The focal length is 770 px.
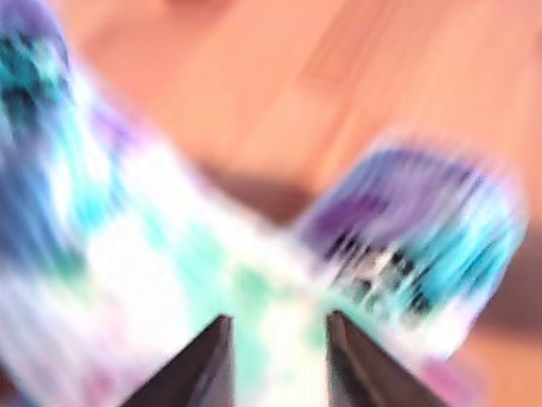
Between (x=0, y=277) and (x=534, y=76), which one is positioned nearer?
(x=0, y=277)

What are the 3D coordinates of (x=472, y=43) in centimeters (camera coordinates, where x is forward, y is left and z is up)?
(37.1, -9.7, 7.7)

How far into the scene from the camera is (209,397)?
0.347 feet

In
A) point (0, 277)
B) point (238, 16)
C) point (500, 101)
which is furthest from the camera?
point (238, 16)

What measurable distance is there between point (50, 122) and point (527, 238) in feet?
0.600

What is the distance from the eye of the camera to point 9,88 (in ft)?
0.571

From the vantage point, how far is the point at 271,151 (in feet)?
0.995

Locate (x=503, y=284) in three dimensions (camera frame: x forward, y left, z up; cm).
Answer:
(26.7, -7.9, -2.8)

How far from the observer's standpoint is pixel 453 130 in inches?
12.72

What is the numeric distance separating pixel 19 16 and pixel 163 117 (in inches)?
4.91

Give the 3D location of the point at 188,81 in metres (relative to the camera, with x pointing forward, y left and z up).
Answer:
(0.329, 0.035, 0.053)

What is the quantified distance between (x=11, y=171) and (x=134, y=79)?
0.164 m

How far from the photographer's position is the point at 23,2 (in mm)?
193

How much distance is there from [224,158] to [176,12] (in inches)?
4.07

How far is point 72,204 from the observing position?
171mm

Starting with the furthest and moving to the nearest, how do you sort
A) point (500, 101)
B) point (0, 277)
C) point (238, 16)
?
point (238, 16) > point (500, 101) > point (0, 277)

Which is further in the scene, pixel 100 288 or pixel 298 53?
pixel 298 53

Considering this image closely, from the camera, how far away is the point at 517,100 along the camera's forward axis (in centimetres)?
34.3

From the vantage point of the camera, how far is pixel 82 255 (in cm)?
16.7

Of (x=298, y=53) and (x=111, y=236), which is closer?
(x=111, y=236)

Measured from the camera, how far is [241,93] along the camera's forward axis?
327 mm

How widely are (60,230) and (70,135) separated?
2.3cm

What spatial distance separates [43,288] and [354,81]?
0.211 metres
